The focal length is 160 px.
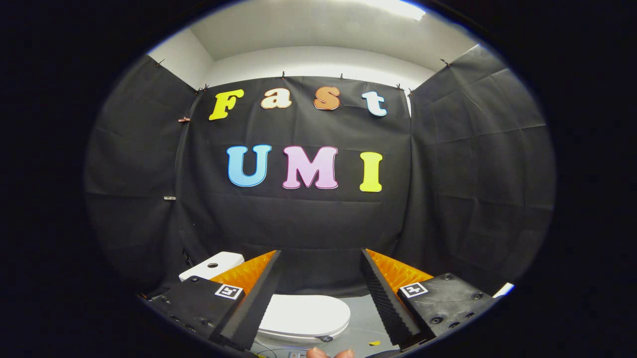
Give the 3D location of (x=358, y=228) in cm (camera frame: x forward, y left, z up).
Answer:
(102.9, -23.6, -32.5)

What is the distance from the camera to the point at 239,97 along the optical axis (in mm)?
1038

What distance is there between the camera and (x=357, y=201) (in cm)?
103.5

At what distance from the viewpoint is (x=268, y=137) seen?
1.033 m

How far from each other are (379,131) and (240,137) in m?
1.019

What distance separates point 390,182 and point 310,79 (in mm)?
1153

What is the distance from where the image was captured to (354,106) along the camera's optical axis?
3.571 ft

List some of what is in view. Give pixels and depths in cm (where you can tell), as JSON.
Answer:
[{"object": "white cistern", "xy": [213, 265], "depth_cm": 49.2}, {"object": "small yellow scrap", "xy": [374, 343]}]

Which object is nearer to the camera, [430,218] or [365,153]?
[430,218]

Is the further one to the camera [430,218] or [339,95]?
[339,95]

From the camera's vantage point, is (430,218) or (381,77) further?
(381,77)

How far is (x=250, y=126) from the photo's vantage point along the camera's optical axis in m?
1.029

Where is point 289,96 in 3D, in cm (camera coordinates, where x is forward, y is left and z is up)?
(107.3, 25.7, 80.0)

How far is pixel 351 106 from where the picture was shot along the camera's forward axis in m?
1.088

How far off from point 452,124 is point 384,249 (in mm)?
1082

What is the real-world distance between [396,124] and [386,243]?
103.9cm

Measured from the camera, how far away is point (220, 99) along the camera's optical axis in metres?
1.021

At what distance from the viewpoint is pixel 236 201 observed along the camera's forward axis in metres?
0.976
